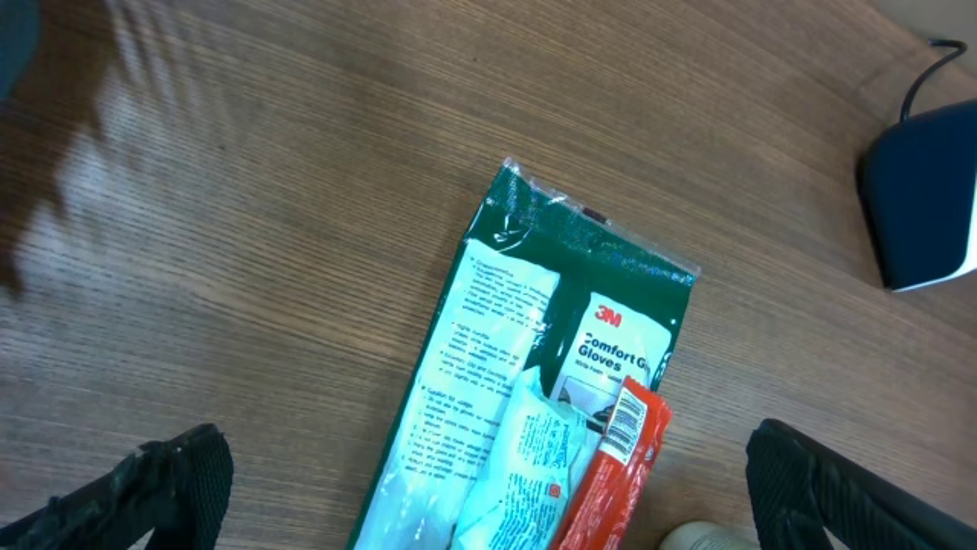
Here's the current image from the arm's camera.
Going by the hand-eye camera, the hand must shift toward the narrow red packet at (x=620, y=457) down.
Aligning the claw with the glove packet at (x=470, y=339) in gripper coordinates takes 9 millimeters left and 62 millimeters down.
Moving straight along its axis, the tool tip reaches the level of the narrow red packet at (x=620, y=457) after 93 millimeters.
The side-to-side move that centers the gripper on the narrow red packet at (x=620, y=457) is 59 millimeters right.
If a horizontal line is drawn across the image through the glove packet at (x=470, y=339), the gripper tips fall below it.
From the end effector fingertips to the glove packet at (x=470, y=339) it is 147 millimeters.
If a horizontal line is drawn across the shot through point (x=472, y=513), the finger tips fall above it.
